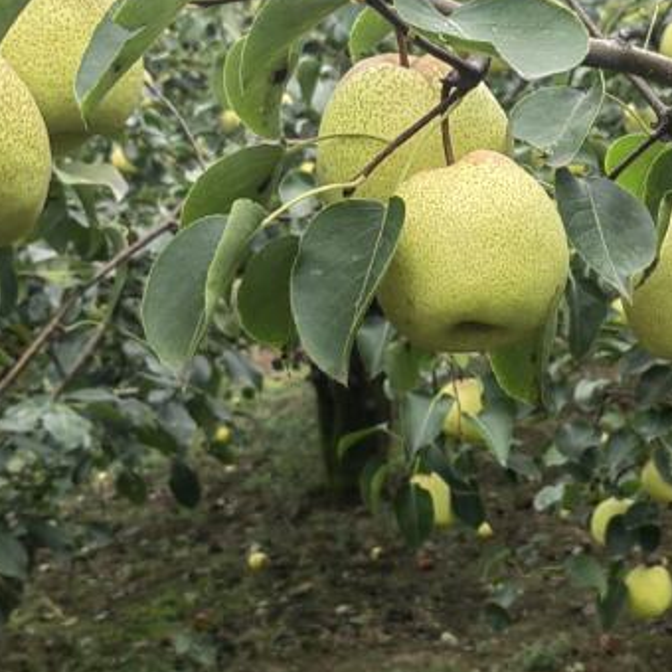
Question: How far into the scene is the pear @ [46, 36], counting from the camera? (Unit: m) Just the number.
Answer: 0.692

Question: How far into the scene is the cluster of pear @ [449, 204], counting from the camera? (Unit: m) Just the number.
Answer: 0.693

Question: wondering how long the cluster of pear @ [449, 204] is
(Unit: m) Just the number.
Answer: 0.130

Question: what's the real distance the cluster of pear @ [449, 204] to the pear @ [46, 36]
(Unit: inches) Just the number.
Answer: 6.8

